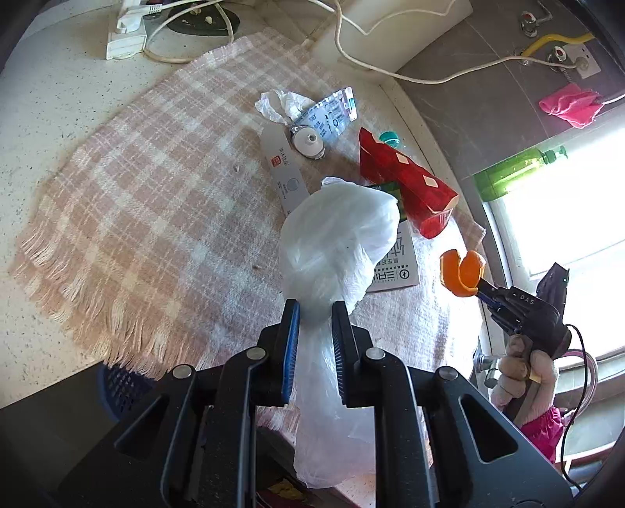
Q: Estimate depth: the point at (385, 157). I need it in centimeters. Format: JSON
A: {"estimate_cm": 24.2}
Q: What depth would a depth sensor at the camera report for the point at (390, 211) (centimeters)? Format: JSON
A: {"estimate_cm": 10.8}
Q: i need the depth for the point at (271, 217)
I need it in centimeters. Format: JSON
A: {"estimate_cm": 21.8}
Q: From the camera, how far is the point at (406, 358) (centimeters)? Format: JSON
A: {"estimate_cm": 25.4}
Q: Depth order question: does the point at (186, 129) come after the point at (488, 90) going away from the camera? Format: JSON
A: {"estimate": false}
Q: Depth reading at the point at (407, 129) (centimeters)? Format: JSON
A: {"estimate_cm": 52.3}
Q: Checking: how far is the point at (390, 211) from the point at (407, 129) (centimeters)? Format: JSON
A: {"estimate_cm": 53.9}
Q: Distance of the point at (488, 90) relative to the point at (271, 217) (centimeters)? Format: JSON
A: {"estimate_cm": 56.5}
